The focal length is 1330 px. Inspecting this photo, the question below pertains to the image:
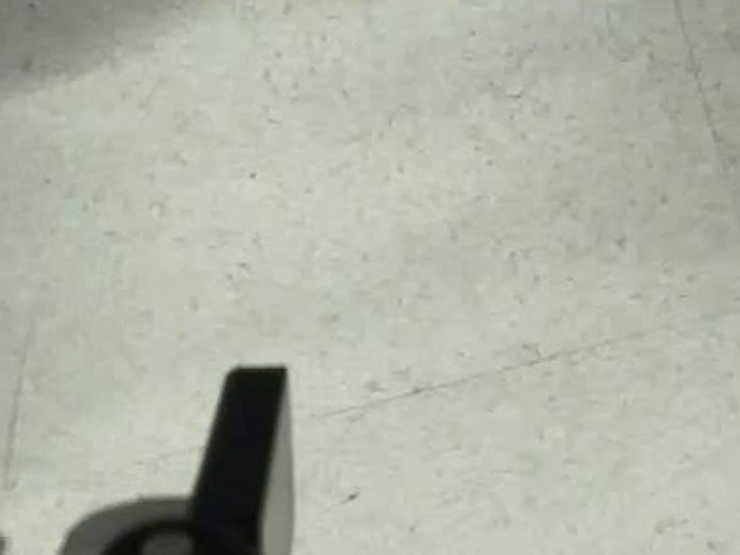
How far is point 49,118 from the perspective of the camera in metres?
0.91

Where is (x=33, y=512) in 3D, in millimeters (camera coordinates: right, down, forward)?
(-253, 177, 1017)

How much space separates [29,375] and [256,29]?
31.2 cm

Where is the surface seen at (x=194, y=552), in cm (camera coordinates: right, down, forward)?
(-1.5, 2.3, 11.4)

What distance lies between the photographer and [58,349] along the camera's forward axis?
967 millimetres

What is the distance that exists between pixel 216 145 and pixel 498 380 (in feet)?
0.82

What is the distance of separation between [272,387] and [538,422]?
77.9cm

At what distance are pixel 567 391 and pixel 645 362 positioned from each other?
57 mm

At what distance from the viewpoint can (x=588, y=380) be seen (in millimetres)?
893

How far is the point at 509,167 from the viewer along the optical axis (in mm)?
855

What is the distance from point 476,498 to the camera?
3.081 ft

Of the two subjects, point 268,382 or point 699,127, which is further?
point 699,127

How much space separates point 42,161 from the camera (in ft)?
3.02

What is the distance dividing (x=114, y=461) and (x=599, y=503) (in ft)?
1.16

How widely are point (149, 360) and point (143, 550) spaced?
0.85 m

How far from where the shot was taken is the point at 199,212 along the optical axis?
35.84 inches

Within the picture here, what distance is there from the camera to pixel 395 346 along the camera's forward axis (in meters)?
0.91

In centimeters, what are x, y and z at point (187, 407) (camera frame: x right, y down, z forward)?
(-13.1, 9.3, 96.2)

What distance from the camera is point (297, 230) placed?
2.951 ft
